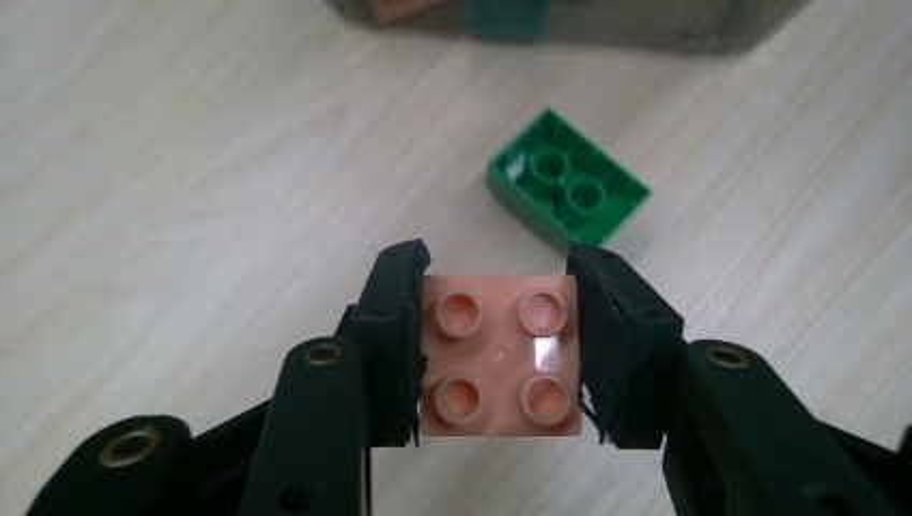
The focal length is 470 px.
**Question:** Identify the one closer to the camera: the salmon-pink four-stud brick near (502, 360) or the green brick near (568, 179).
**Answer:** salmon-pink four-stud brick

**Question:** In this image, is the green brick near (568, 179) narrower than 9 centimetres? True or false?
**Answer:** true

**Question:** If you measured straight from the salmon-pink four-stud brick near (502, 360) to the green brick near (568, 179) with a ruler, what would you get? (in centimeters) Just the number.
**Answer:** 9.8

